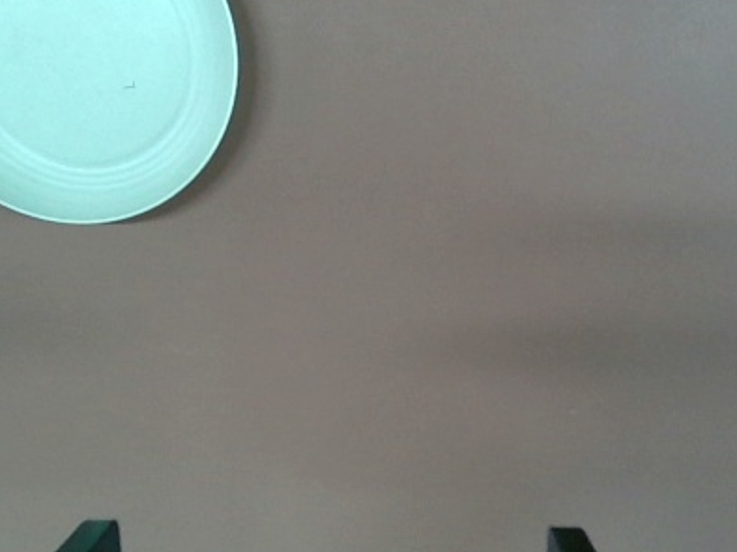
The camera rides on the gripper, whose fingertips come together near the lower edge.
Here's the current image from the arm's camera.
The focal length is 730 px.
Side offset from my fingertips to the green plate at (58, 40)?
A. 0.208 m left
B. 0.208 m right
A
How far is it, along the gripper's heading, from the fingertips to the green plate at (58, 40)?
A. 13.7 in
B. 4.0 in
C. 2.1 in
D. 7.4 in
A
